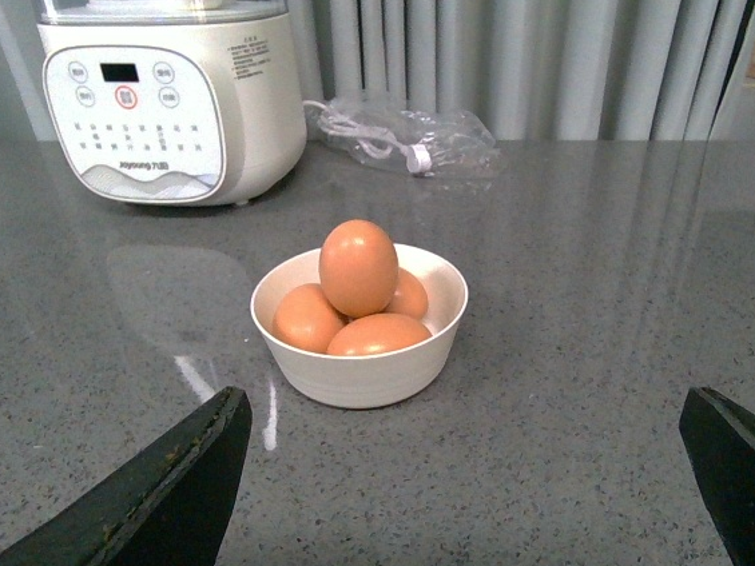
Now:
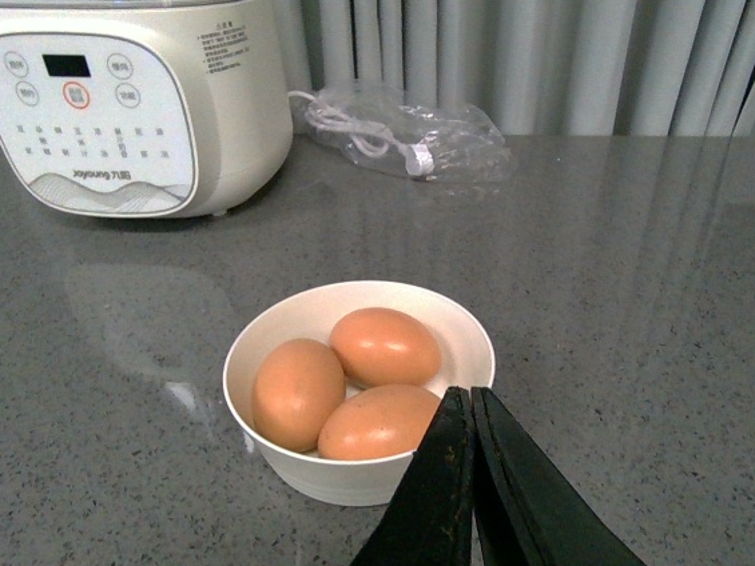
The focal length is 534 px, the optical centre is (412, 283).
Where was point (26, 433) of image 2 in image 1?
[89, 361]
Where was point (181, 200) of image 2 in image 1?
[210, 188]
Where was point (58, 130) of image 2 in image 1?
[108, 127]
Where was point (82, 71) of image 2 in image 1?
[132, 77]
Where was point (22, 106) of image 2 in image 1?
[80, 107]
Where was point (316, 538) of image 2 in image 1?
[322, 430]
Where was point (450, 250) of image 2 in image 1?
[443, 231]
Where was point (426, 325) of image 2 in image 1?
[416, 276]
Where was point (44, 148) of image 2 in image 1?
[96, 143]
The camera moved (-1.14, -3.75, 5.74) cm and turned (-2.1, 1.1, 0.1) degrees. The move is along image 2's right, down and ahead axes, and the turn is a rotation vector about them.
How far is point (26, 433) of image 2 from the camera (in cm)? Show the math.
Match in image 1: (89, 361)
Lens distortion: small
Corrected for the turn = (89, 361) rotated by (2.1, -1.1, -0.1) degrees = (77, 342)
Shift in y = 342 - 433 = -91 px
Pixels from centre = 342 - 283 = 59 px
Depth = (focal length · move down - pixels from centre · move ahead) / shift = (534 · (-3.75) - 59 · 5.74) / (-91) = (-2002.5 - 338.66) / (-91) = -2341.16 / (-91) = 25.7 cm
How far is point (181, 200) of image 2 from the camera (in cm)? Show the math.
Match in image 1: (210, 188)
Lens distortion: small
Corrected for the turn = (210, 188) rotated by (2.1, -1.1, -0.1) degrees = (196, 167)
Shift in y = 167 - 200 = -33 px
Pixels from centre = 167 - 283 = -116 px
Depth = (focal length · move down - pixels from centre · move ahead) / shift = (534 · (-3.75) - (-116) · 5.74) / (-33) = (-2002.5 - (-665.84)) / (-33) = -1336.66 / (-33) = 40.5 cm
